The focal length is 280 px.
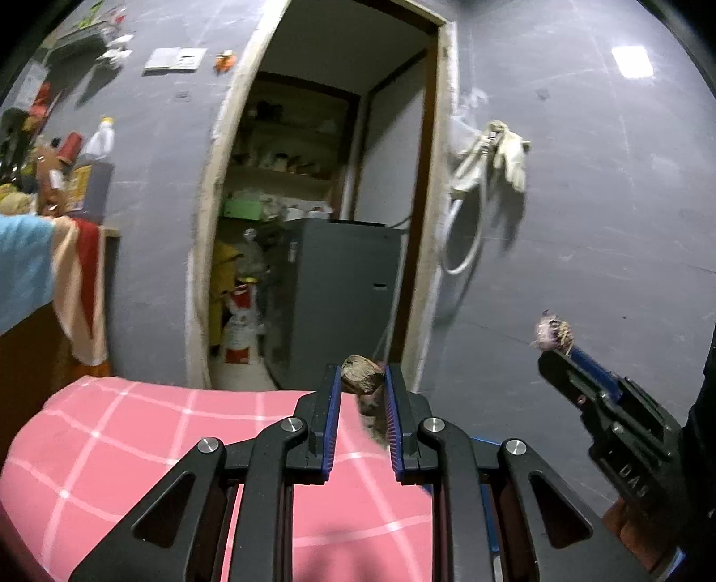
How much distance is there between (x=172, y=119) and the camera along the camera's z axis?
18.10 inches

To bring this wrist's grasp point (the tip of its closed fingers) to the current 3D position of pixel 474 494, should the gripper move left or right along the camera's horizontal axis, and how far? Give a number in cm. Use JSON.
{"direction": "right", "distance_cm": 2.7}

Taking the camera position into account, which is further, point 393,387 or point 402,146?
point 402,146

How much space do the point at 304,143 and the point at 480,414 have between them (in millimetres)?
2041

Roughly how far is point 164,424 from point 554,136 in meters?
1.105

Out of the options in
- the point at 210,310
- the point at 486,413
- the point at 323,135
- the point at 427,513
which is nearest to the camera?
the point at 427,513

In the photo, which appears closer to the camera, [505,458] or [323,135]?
[505,458]

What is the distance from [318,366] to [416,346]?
477mm

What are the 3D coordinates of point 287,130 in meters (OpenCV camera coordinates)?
(-0.543, -1.286, 1.725)

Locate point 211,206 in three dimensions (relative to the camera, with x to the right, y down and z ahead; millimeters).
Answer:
(-368, -238, 584)

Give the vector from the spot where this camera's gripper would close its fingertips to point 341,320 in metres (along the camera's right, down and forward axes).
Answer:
(-0.081, 0.046, 1.077)

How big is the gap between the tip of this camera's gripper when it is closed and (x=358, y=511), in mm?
177

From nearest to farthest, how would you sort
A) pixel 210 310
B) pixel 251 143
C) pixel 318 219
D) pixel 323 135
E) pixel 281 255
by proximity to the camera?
1. pixel 318 219
2. pixel 281 255
3. pixel 210 310
4. pixel 251 143
5. pixel 323 135

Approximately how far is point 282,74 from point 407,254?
6.156 feet

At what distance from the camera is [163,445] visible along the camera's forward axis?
0.227 metres

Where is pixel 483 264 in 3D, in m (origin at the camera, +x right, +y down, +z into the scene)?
(0.413, -0.124, 0.851)

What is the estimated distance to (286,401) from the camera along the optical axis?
0.396m

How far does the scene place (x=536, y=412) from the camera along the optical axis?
61.6 centimetres

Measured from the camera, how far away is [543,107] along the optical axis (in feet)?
1.861

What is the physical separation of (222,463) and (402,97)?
187.2 cm

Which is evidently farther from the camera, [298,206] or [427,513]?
[298,206]

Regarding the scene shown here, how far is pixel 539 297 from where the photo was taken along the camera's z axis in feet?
2.144

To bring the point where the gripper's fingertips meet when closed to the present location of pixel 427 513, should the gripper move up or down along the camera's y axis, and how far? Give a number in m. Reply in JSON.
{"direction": "down", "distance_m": 0.175}

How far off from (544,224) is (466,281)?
0.352 metres

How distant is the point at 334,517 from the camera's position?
0.638 feet

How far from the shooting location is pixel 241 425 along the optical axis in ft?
1.043

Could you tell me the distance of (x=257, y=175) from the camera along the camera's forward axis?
1708 mm
